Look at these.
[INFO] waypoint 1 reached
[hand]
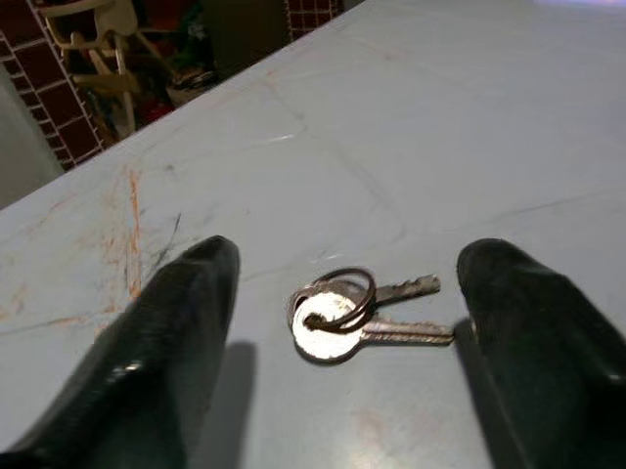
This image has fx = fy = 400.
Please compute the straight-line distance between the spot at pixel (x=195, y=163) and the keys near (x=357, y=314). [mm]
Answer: roughly 150 mm
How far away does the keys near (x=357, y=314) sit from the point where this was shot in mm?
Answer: roughly 129 mm
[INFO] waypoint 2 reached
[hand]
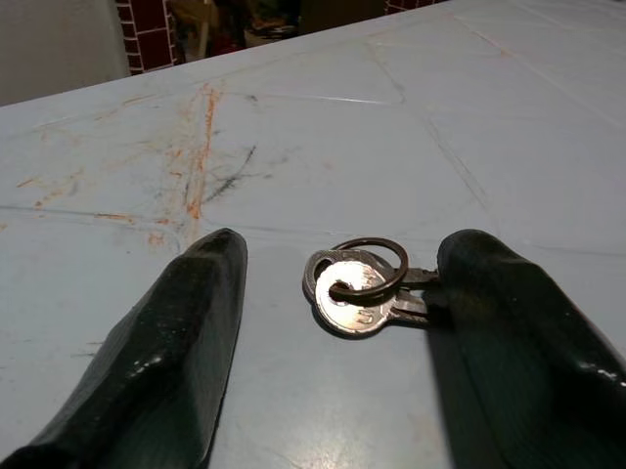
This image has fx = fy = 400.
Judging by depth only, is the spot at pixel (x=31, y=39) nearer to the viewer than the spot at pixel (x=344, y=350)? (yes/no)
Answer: no
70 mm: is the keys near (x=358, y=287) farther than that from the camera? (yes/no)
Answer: yes
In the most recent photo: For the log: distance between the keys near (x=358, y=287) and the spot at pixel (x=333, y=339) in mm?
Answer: roughly 17 mm
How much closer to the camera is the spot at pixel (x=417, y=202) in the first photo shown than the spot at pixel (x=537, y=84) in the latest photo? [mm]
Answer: 93 mm
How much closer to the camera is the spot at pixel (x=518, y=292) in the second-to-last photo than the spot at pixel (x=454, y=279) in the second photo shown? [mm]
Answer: 27 mm
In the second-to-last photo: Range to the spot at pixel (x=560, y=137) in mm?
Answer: roughly 207 mm
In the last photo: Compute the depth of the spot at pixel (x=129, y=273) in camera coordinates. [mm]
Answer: roughly 115 mm
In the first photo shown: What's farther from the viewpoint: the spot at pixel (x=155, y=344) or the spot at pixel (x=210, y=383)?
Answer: the spot at pixel (x=210, y=383)
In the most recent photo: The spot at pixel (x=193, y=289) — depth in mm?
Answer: roughly 75 mm
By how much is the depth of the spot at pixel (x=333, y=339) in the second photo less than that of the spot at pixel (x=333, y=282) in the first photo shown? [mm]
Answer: 39 mm
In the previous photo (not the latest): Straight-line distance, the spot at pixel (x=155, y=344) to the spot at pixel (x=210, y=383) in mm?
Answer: roughly 26 mm
